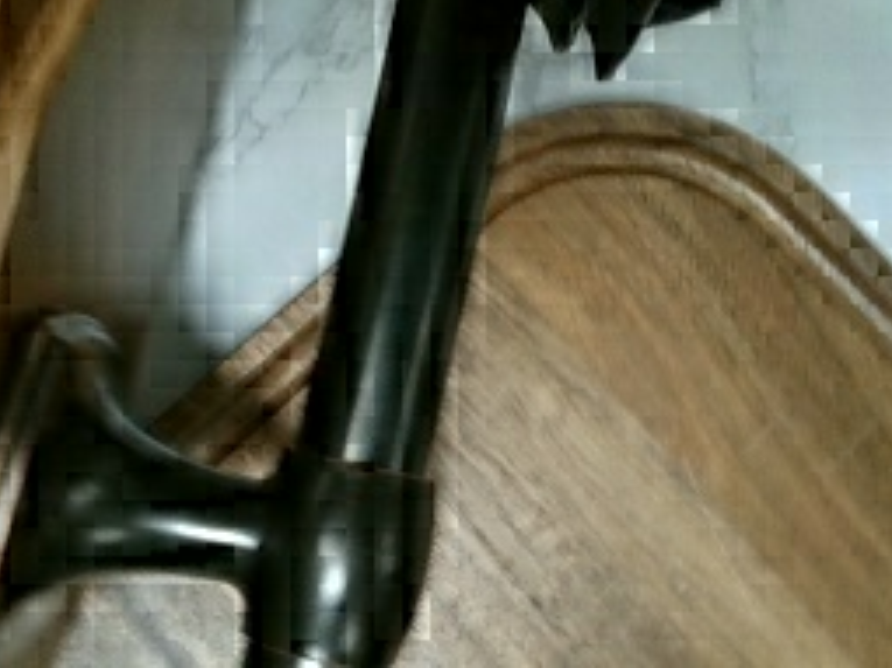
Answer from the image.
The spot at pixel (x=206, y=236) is 0 mm above the work surface.
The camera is 241 mm above the work surface.
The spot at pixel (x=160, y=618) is 23 mm above the work surface.
